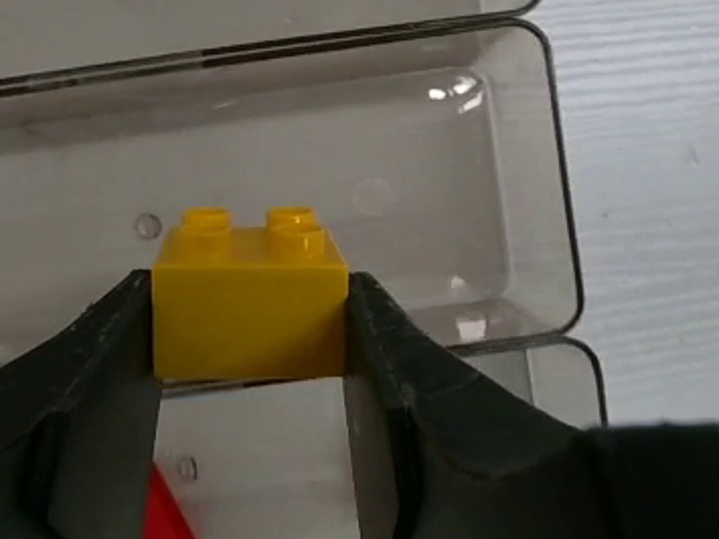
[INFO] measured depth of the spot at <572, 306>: 20 cm.
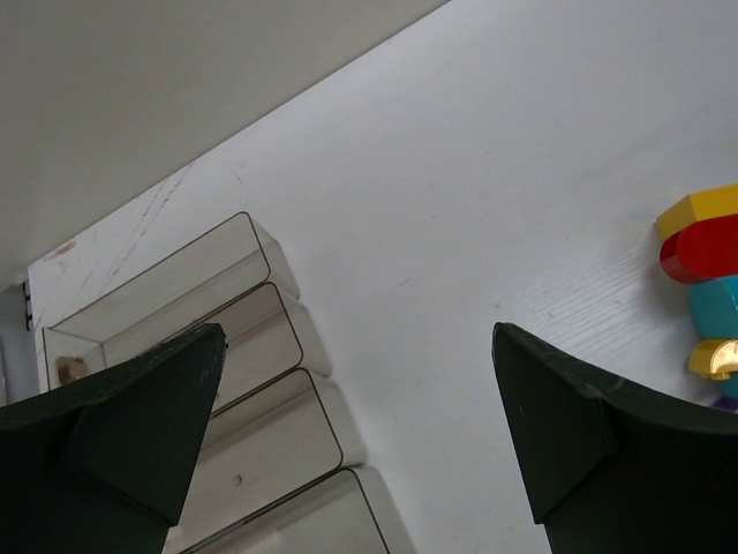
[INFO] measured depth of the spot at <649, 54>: 41 cm.
